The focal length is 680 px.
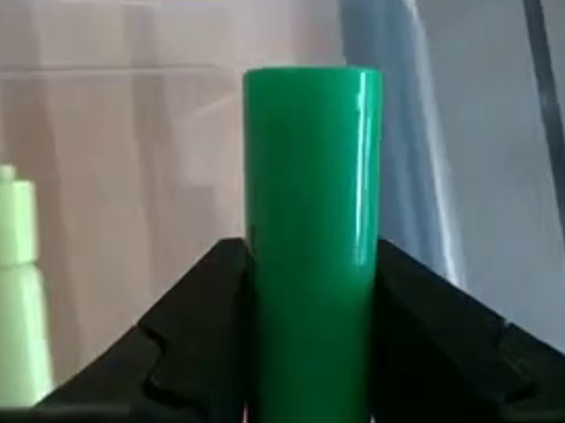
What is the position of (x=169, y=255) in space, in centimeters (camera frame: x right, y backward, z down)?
(-3.8, -23.0, 1.5)

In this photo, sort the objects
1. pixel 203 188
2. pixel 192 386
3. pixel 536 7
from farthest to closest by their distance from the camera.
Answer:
pixel 536 7
pixel 203 188
pixel 192 386

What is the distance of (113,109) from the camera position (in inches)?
8.72

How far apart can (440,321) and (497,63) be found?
5.158 ft

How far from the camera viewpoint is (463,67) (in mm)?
1480

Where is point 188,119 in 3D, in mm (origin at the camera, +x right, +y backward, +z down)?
(-33, -236, -33)

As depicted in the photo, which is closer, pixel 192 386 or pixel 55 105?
pixel 192 386

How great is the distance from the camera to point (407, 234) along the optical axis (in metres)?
0.27

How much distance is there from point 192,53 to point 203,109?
0.02 m

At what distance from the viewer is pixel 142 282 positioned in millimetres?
224

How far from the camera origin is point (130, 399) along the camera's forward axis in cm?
6.1

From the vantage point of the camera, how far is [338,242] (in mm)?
82

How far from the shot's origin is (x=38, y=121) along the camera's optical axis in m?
0.21

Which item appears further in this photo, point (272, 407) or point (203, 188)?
point (203, 188)

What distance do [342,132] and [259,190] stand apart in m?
0.01

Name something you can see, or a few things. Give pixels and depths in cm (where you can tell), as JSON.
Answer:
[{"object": "pale yellow-green marker", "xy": [7, 280], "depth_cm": 18.5}, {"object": "clear plastic bin", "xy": [407, 44]}, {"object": "green plastic marker pen", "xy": [311, 198], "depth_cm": 8.1}]

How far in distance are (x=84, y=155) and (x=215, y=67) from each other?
59mm

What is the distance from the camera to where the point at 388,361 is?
3.39 inches
